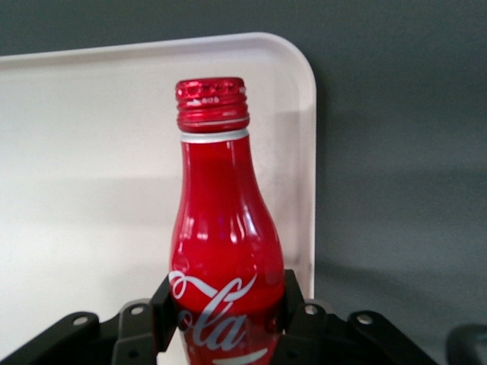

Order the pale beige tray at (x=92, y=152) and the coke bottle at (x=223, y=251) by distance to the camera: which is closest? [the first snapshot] coke bottle
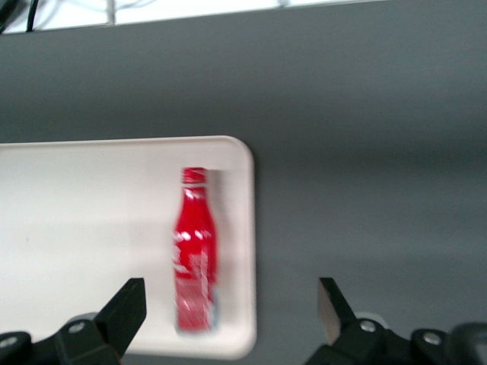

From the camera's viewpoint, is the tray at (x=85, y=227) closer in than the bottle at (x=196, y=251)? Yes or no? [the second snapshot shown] No.
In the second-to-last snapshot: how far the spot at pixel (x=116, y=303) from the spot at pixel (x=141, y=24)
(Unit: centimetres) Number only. 19.9
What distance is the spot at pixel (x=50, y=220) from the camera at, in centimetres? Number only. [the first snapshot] 22.0
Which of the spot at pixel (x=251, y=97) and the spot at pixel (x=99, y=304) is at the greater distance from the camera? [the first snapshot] spot at pixel (x=99, y=304)
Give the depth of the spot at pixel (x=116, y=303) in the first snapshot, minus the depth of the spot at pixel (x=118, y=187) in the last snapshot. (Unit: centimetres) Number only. -16.2
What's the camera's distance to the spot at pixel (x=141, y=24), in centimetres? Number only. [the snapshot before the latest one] 19.5
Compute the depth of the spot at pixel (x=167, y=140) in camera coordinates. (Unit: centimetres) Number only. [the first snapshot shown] 19.8
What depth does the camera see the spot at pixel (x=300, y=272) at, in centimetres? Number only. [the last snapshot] 35.5
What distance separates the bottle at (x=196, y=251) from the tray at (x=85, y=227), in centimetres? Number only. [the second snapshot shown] 16.7
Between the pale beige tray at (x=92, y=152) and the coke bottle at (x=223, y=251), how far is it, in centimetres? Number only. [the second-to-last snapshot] 15.5
